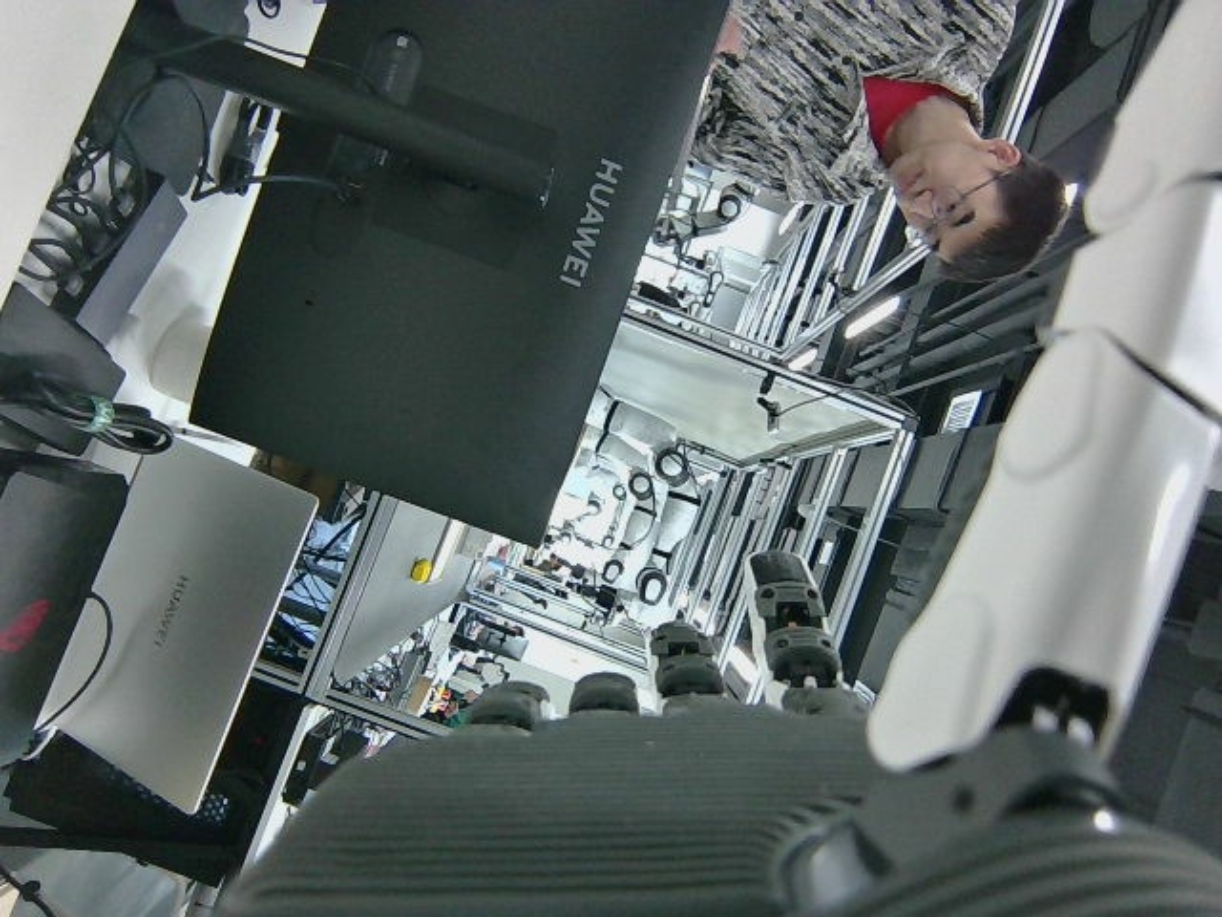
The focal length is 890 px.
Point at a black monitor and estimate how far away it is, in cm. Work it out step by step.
Pixel: (413, 335)
Edge pixels: (278, 148), (632, 274)
Apparent size = √((632 − 278)² + (274 − 148)²) = 376 px
Physical size ≈ 31.3 cm
Depth = focal length × physical size / apparent size = 890 × 31.3 / 376 = 74.1 cm
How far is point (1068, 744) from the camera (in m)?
0.073
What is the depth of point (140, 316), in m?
0.812
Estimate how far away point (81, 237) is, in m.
0.676
